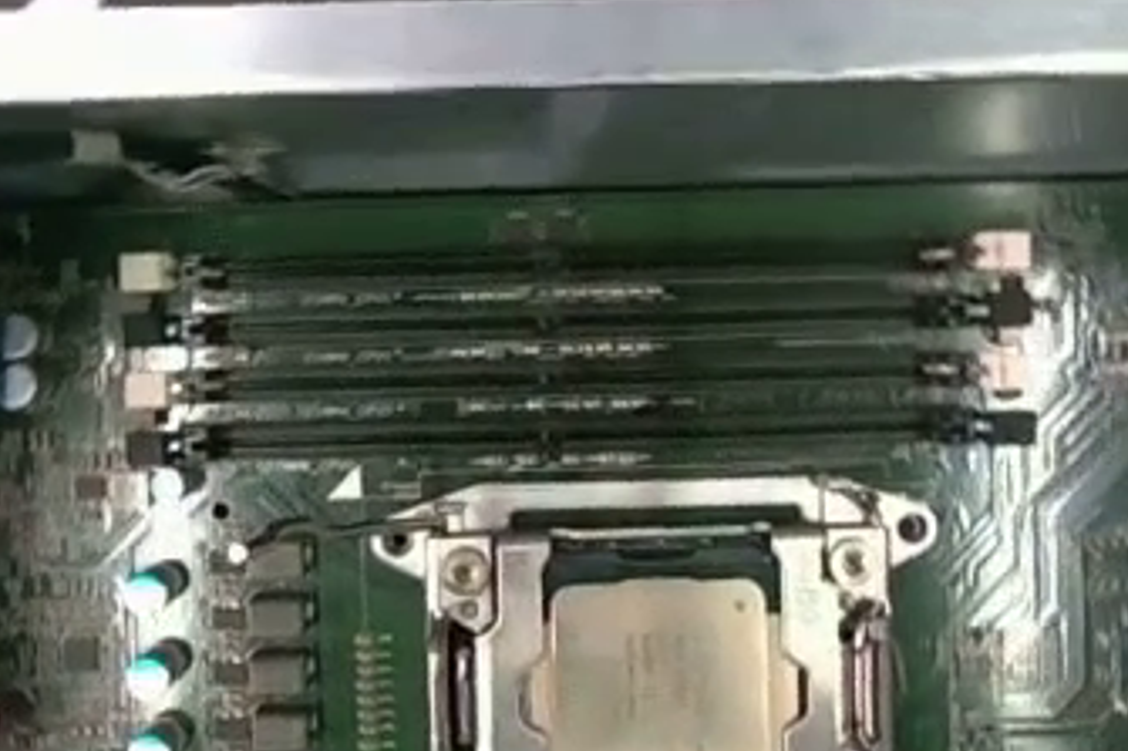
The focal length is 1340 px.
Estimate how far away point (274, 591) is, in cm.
24.1
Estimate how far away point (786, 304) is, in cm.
24.2
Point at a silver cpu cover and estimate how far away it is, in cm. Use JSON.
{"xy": [685, 638], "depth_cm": 23.6}
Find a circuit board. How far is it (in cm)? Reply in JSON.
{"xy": [133, 452], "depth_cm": 22.8}
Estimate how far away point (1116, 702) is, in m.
0.244
